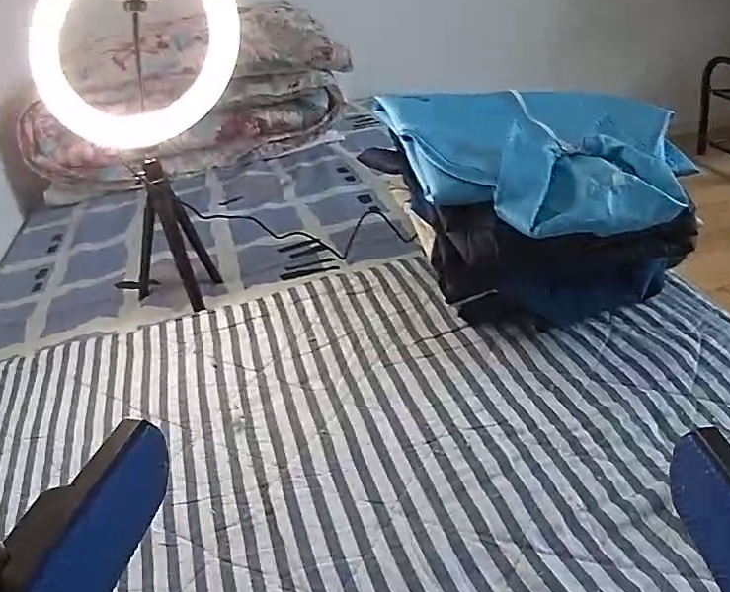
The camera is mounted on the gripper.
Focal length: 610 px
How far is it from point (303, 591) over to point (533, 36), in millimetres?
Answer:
1939 mm
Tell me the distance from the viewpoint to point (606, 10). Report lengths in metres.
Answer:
About 1.908 m.
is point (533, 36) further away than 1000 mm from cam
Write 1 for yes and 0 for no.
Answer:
1
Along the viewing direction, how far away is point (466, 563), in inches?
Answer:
About 16.7 in.
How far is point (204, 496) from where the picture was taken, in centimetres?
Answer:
50.7 cm from the camera.
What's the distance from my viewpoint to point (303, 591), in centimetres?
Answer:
It's roughly 41.6 cm from the lens.
